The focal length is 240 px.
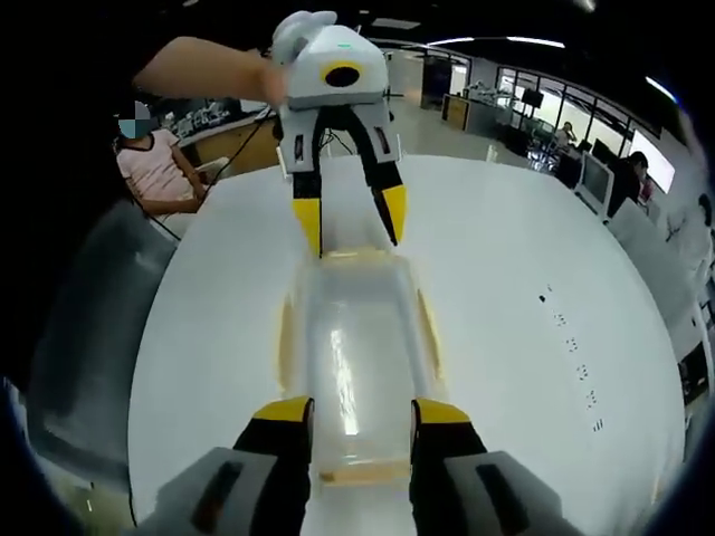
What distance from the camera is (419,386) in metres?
0.206

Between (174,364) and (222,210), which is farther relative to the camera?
(222,210)

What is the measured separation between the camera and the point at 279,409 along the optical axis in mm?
91

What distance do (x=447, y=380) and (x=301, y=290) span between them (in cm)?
19.3

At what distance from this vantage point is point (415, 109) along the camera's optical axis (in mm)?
4548

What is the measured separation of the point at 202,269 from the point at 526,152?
4.971 metres

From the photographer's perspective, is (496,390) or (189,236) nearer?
(496,390)

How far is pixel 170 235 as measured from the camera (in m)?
0.352

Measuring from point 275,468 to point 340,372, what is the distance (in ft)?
0.553

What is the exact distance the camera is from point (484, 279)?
288 mm

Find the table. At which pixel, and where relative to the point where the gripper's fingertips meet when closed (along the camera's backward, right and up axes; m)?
[536,369], offset (-0.077, 0.196, -0.041)

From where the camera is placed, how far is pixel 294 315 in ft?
0.845

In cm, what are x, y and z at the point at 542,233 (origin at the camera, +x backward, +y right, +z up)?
(-36.6, 37.5, 10.8)

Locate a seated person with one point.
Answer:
(150, 162)

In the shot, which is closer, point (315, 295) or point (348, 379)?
point (348, 379)

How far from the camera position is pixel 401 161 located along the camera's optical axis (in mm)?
533

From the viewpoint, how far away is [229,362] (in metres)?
0.218

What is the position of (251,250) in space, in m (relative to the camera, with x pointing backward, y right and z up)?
(-0.326, -0.161, 0.054)

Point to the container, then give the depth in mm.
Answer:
(355, 357), 227 mm

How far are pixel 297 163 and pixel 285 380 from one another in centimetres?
19.5
